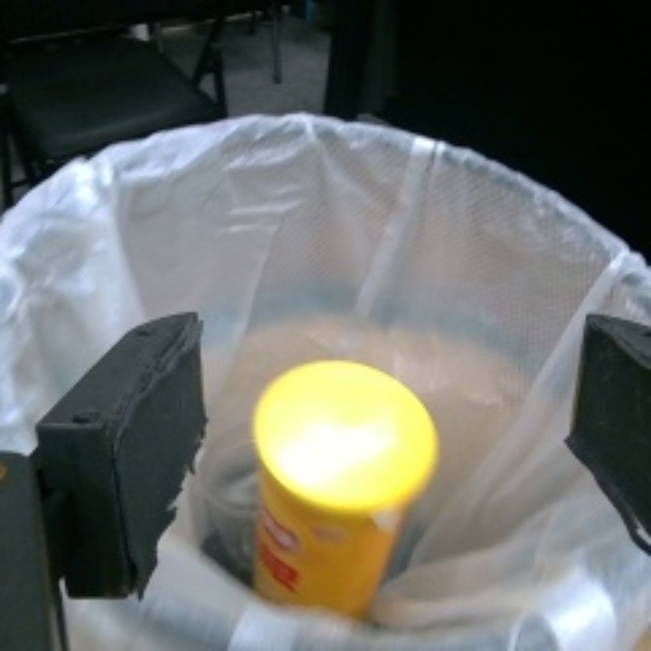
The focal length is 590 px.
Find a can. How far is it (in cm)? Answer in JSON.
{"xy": [343, 481], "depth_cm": 22.2}
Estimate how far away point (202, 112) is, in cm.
123.1
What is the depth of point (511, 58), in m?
0.831
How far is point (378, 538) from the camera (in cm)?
23.3
